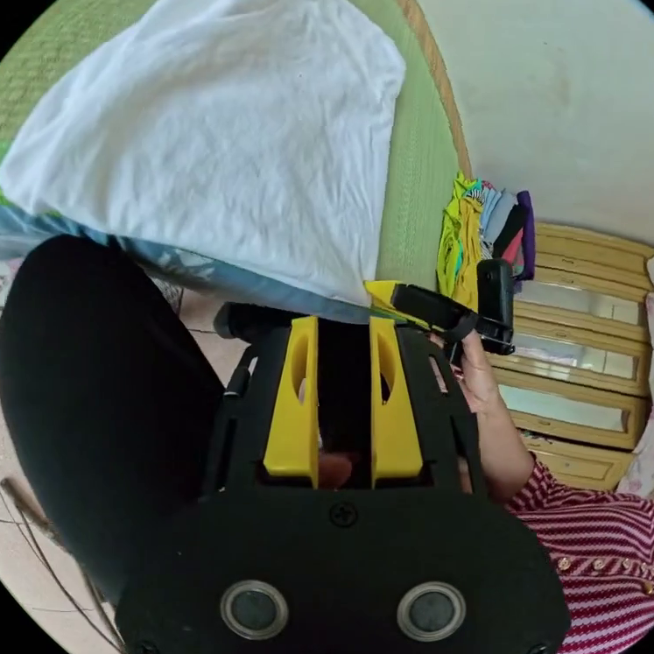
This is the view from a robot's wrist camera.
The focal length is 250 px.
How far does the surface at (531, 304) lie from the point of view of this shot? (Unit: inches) ~54.1 inches
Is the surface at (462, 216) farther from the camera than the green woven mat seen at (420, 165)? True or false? true
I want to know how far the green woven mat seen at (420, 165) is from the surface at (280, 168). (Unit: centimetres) ~46.8 centimetres
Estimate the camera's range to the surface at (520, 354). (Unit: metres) ~1.455 metres
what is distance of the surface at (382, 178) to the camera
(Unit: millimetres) ~316 millimetres
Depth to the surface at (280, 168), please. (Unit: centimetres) ~18.1 centimetres
